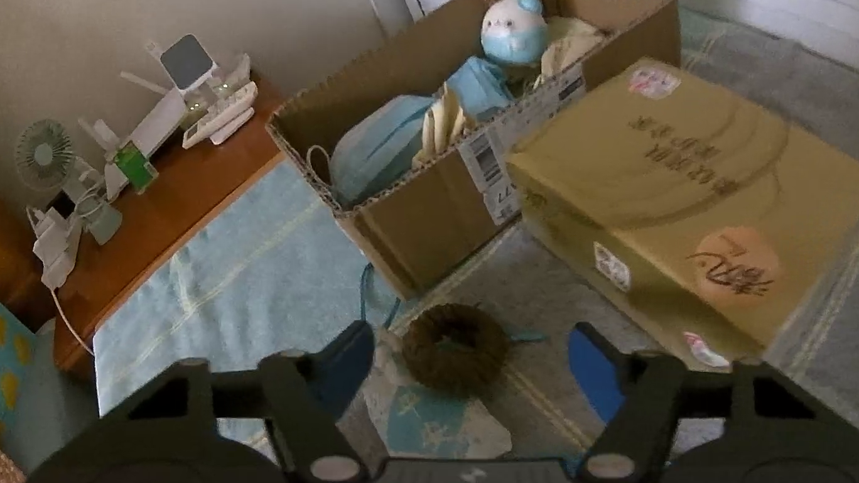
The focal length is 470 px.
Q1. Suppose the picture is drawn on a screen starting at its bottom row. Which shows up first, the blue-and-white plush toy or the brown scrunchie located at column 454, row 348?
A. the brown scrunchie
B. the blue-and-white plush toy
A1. A.

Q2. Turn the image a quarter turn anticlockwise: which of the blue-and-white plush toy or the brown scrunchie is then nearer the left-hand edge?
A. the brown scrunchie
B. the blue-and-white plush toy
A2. B.

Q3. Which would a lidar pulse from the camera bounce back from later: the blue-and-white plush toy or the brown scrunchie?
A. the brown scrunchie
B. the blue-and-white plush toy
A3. B.

